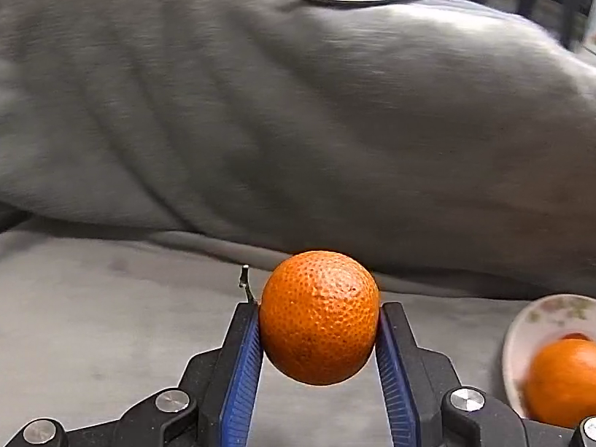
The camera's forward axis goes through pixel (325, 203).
<question>Output the position of the round orange mandarin relative to the camera: x, y, z in cm, axes x forward, y right, z up.</question>
<answer>(10.5, 0.0, -2.7)</answer>
<question>Give the 3D coordinates of the grey blanket-covered bolster relative to the camera origin, in cm, with the axis convention x forward, y right, z up.</question>
<answer>(25.0, 0.5, 5.6)</answer>
